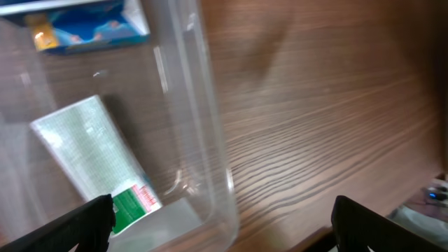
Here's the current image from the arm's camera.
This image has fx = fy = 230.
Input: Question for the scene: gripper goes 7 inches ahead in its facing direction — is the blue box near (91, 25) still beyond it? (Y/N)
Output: N
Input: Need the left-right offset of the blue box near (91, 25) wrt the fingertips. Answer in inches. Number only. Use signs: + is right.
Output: -4.0
